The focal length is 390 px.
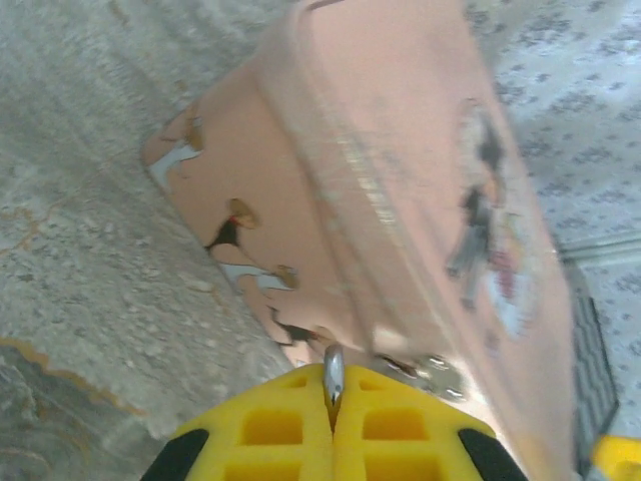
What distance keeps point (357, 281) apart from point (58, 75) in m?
0.12

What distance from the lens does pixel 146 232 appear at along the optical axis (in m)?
0.14

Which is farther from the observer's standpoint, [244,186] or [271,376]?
[271,376]

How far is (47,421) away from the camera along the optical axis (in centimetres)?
11.1

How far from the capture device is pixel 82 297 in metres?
0.12

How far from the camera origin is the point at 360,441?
60 mm

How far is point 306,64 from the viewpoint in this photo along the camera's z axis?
0.316 ft

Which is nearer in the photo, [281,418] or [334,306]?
[281,418]

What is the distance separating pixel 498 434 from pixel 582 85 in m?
0.49

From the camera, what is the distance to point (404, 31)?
14.6cm

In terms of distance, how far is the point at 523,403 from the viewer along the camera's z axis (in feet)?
0.54

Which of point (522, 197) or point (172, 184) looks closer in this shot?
point (172, 184)

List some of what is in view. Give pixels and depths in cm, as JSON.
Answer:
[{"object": "pink box", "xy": [401, 150], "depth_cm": 12.5}, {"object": "thin silver key", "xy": [334, 371], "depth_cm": 8.0}]

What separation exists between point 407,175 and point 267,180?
4.4 cm

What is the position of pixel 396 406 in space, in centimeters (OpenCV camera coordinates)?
(1.3, 3.0, 7.0)

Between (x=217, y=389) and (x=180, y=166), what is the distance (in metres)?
0.09

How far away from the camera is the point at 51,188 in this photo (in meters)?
0.12

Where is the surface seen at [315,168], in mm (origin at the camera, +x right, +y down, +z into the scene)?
(-3, -20, 111)
